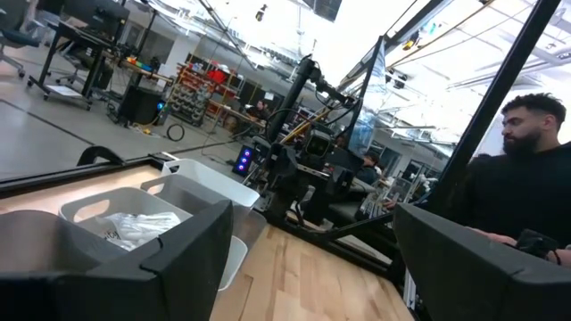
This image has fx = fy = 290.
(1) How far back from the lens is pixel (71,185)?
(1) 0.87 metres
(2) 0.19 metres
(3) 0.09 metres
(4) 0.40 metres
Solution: 4
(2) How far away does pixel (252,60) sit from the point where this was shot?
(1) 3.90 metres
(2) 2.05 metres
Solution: 1
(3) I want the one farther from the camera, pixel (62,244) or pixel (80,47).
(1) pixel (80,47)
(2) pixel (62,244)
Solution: 1
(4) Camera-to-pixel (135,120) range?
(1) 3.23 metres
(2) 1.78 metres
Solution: 1
